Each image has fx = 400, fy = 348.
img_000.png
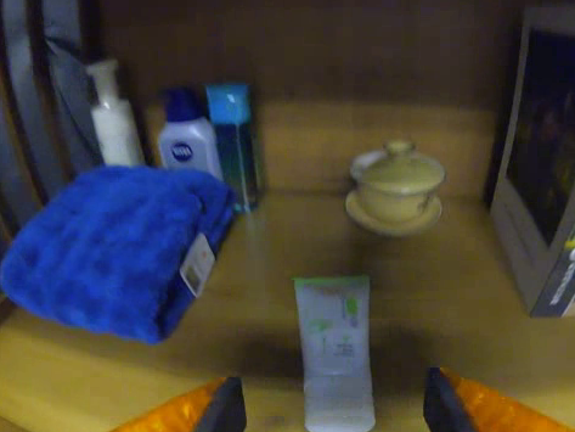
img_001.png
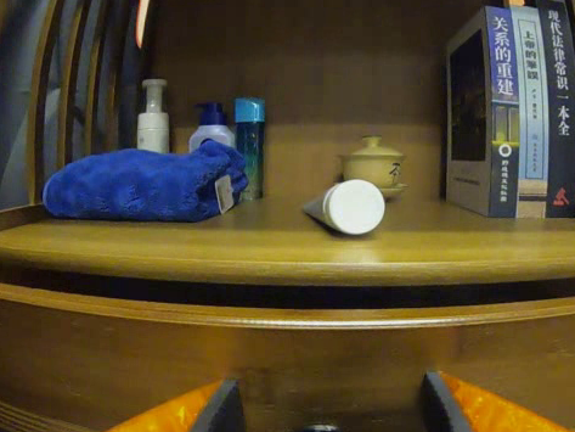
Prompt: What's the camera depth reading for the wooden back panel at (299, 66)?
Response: 21.3 inches.

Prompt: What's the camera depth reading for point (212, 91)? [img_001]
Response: 22.3 inches.

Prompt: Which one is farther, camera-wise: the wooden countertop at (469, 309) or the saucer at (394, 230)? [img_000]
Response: The saucer.

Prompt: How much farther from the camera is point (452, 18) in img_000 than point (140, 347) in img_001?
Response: 6.1 inches.

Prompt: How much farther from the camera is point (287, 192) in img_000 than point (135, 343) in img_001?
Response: 11.6 inches.

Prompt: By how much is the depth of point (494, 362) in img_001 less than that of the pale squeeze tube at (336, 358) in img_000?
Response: 3.8 inches.

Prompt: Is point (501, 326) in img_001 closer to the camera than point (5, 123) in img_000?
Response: Yes.

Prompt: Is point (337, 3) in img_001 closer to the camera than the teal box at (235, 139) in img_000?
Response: No.

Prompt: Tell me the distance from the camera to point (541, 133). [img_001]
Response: 12.9 inches.

